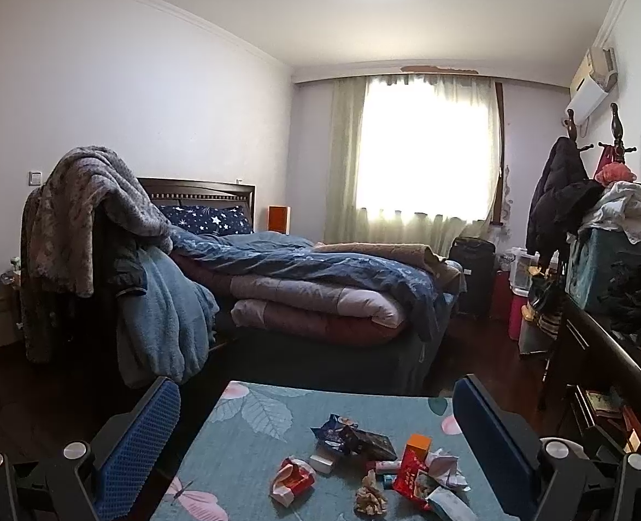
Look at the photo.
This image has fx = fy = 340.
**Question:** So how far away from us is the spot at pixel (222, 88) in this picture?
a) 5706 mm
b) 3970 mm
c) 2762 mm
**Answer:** c

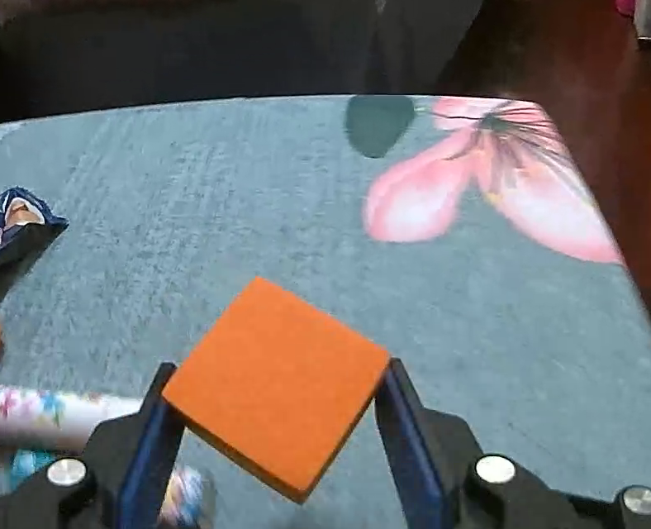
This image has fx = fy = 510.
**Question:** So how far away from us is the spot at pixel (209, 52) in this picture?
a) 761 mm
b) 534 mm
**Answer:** b

